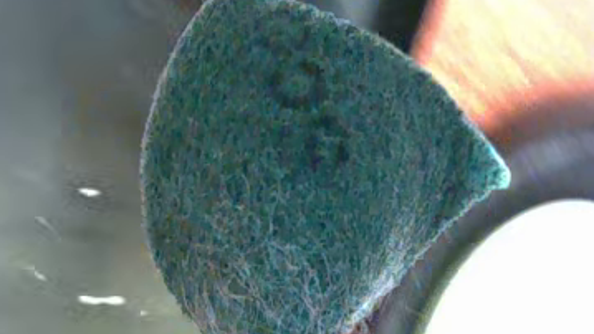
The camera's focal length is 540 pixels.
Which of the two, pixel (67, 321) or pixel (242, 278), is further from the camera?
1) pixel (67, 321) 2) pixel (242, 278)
1) pixel (67, 321)
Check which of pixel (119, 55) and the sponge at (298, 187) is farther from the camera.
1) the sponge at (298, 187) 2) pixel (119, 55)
2) pixel (119, 55)
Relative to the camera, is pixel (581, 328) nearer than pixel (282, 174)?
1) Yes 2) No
2) No
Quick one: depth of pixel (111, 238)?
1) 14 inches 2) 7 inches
2) 7 inches
